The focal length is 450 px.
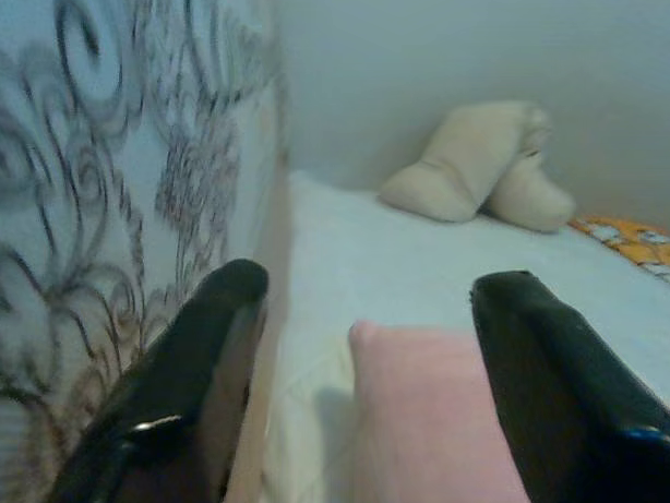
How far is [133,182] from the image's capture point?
0.124m

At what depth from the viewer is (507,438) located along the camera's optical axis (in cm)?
8.5

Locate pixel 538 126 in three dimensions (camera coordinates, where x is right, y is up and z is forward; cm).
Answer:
(48.7, 30.0, 105.3)

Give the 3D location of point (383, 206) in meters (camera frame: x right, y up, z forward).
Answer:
(0.110, 0.101, 1.005)

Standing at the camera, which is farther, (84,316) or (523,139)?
(523,139)

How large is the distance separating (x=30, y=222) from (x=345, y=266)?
0.638 metres

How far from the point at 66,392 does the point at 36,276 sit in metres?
0.025

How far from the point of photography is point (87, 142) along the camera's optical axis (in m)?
0.100

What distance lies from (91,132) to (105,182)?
0.48 inches

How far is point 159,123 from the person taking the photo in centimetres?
14.6

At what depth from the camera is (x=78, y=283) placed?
0.094 meters

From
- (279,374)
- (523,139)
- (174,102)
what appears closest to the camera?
(174,102)

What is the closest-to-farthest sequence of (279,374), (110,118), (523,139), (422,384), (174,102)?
1. (110,118)
2. (174,102)
3. (422,384)
4. (279,374)
5. (523,139)

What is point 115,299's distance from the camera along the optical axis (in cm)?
10.9

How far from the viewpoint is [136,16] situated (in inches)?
5.14

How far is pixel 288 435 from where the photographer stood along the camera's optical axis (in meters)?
0.379

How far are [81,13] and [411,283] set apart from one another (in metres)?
0.635

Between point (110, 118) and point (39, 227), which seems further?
point (110, 118)

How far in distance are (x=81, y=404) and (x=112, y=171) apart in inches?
2.17

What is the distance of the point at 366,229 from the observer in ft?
2.849

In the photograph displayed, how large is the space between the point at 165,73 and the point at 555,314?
146mm

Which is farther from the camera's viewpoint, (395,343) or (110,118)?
(395,343)

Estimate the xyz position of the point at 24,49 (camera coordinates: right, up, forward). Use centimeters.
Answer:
(-5.7, 3.7, 8.0)
